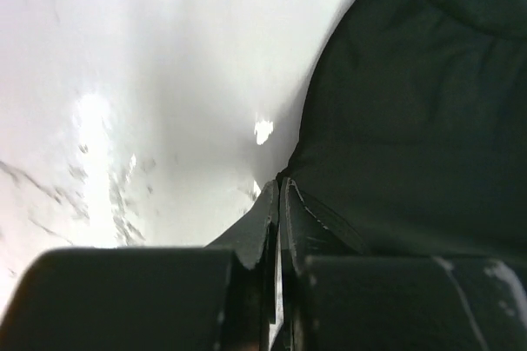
Is the black fabric at pixel (423, 155) positioned less than 4 cm from the arm's fingertips? True or false?
false

